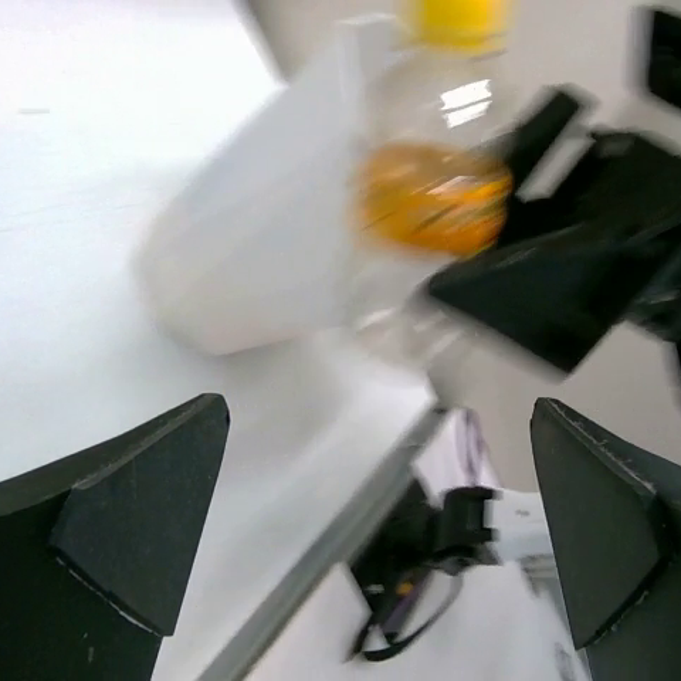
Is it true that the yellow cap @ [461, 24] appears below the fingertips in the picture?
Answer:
No.
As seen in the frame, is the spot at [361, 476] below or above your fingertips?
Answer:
The spot at [361, 476] appears below the fingertips in the frame.
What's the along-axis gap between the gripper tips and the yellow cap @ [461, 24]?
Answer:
Roughly 14.4 centimeters.
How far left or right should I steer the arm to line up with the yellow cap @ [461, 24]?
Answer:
It's 2.9 centimeters to the right.
